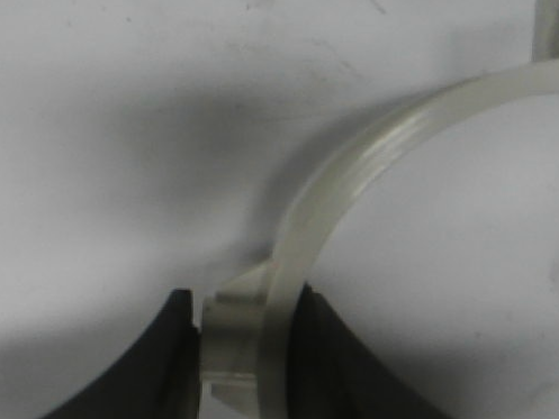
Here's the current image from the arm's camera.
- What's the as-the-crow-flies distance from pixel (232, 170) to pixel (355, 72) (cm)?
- around 4 cm
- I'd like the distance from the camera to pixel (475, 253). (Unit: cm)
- around 16 cm
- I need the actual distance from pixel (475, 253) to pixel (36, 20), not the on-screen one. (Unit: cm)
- around 13 cm
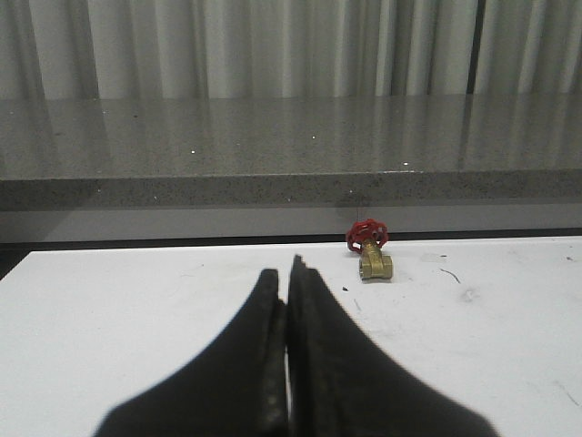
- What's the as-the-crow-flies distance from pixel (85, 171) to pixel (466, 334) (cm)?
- around 48 cm
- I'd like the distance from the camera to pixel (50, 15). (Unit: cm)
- around 101 cm
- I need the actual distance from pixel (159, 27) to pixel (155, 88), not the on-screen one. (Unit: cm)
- around 15 cm
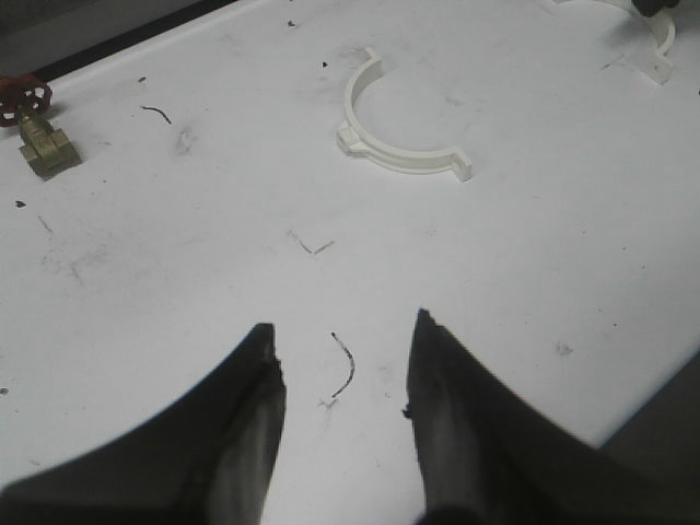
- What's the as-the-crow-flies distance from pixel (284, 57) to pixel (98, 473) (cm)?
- around 47 cm
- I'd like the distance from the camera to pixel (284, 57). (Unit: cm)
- around 49 cm
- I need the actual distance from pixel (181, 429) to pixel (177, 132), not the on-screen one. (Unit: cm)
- around 40 cm
